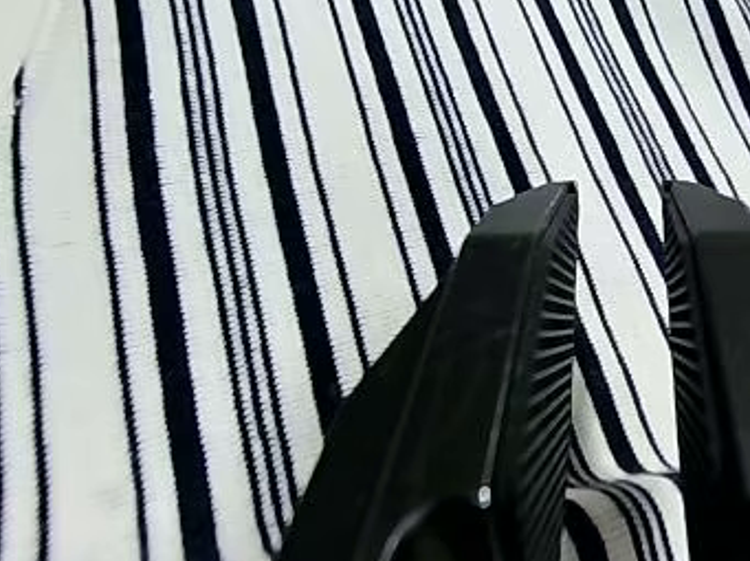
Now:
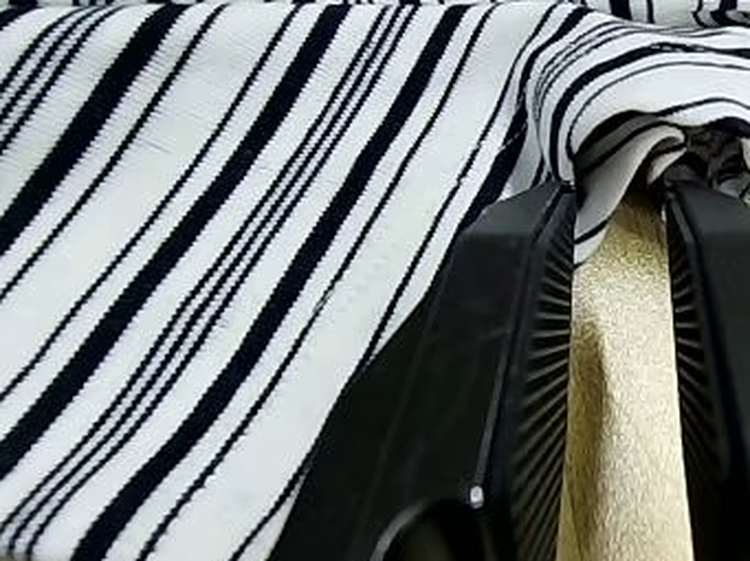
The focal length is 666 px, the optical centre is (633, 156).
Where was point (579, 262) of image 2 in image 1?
hidden
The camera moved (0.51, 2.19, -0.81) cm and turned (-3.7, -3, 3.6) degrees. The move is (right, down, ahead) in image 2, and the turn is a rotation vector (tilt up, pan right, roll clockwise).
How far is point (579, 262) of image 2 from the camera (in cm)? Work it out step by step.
Match in image 1: hidden, so can't triangulate
Depth ≈ 10.5 cm
